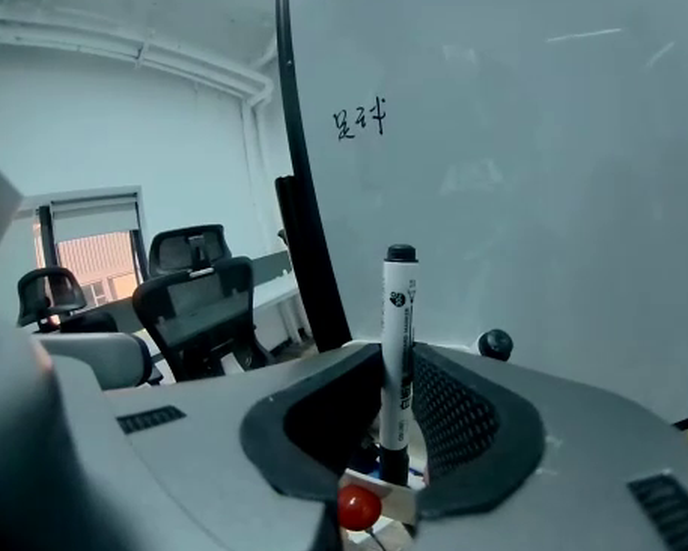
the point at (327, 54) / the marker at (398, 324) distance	8.6 inches.
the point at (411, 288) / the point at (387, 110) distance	5.0 inches.
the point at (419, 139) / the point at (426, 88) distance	1.5 inches.
